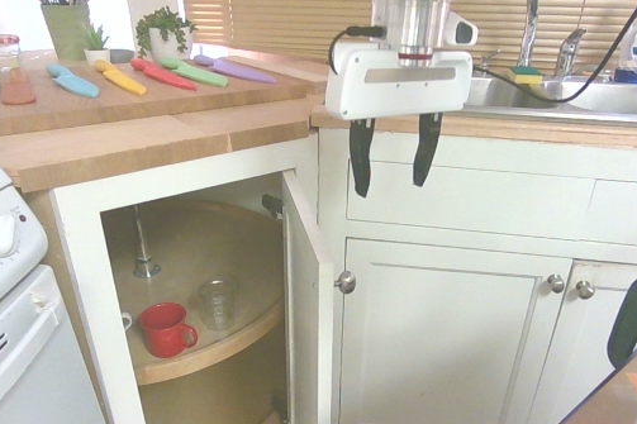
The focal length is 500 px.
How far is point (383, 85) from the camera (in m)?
0.552
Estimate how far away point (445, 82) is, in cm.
60.0
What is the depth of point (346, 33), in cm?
51.8
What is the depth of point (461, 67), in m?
0.603
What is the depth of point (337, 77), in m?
0.529
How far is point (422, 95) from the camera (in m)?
0.587
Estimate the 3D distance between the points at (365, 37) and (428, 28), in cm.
6.7
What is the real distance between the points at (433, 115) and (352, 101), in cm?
13.4
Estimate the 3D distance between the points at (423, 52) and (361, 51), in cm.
7.7
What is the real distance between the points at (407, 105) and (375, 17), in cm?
10.4
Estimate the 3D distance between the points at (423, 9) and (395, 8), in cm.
2.9
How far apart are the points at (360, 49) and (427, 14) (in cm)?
7.9
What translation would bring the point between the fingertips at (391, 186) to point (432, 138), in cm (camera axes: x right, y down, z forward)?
5.1, -6.1, -0.8
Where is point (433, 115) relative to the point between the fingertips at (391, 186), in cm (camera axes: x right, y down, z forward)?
4.9, -8.7, -2.2
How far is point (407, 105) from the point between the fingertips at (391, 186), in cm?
10.8
